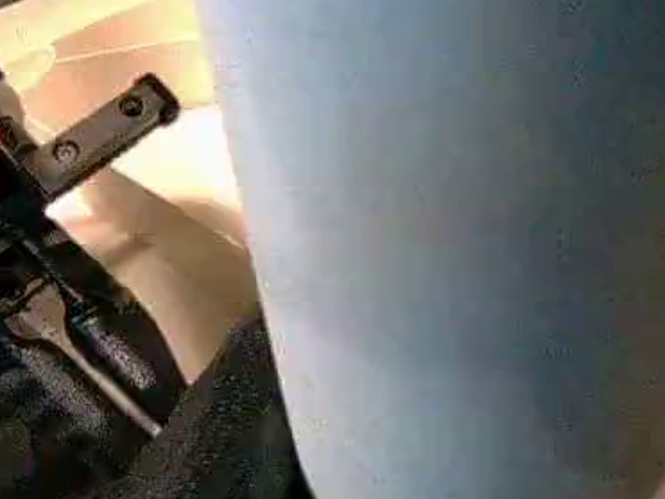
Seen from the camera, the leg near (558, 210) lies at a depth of 0.043 meters.
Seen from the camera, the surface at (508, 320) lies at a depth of 0.049 meters.
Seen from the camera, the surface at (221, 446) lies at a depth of 0.075 meters.
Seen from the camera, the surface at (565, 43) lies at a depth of 0.037 meters.
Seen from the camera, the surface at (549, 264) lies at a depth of 0.046 meters.
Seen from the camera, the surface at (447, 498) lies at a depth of 0.064 meters.
